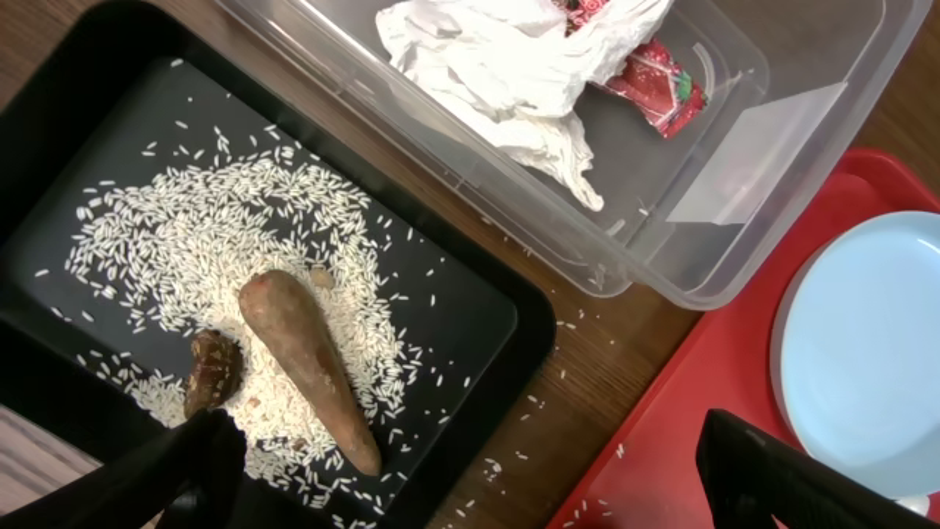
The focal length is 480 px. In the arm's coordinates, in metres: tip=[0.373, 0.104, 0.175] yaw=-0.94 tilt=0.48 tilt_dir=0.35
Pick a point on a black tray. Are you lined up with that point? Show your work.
Black tray: at (99, 105)
Going straight down, the gripper lands at: (423, 324)
Gap right in the picture ~ -0.170 m
Gap up in the picture ~ 0.114 m
Picture right, in the arm's axes = (cos(yaw), sin(yaw)) = (cos(-0.94), sin(-0.94)) = (0.590, -0.808)
Picture up, in the arm's axes = (-sin(yaw), cos(yaw)) = (0.808, 0.590)
Move = gap right * picture right + gap up * picture up = -0.170 * (0.590, -0.808) + 0.114 * (0.808, 0.590) = (-0.008, 0.205) m
New position = tip + move = (0.373, 0.104) + (-0.008, 0.205) = (0.365, 0.309) m
Distance to move = sqrt((-0.008)**2 + 0.205**2) = 0.205 m
Lined up (within 0.02 m)? 0.205 >= 0.02, so no
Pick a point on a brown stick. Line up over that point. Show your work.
Brown stick: at (282, 315)
Going straight down, the gripper lands at: (423, 324)
Gap right in the picture ~ -0.070 m
Gap up in the picture ~ 0.009 m
Picture right, in the arm's axes = (cos(yaw), sin(yaw)) = (cos(-0.94), sin(-0.94)) = (0.590, -0.808)
Picture up, in the arm's axes = (-sin(yaw), cos(yaw)) = (0.808, 0.590)
Move = gap right * picture right + gap up * picture up = -0.070 * (0.590, -0.808) + 0.009 * (0.808, 0.590) = (-0.034, 0.062) m
New position = tip + move = (0.373, 0.104) + (-0.034, 0.062) = (0.339, 0.166) m
Distance to move = sqrt((-0.034)**2 + 0.062**2) = 0.071 m
Already lined up (within 0.02 m)? 0.071 >= 0.02, so no
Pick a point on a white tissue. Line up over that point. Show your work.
White tissue: at (485, 52)
Going straight down, the gripper lands at: (423, 324)
Gap right in the picture ~ 0.029 m
Gap up in the picture ~ 0.148 m
Picture right, in the arm's axes = (cos(yaw), sin(yaw)) = (cos(-0.94), sin(-0.94)) = (0.590, -0.808)
Picture up, in the arm's axes = (-sin(yaw), cos(yaw)) = (0.808, 0.590)
Move = gap right * picture right + gap up * picture up = 0.029 * (0.590, -0.808) + 0.148 * (0.808, 0.590) = (0.137, 0.064) m
New position = tip + move = (0.373, 0.104) + (0.137, 0.064) = (0.510, 0.168) m
Distance to move = sqrt(0.137**2 + 0.064**2) = 0.151 m
Already lined up (within 0.02 m)? 0.151 >= 0.02, so no
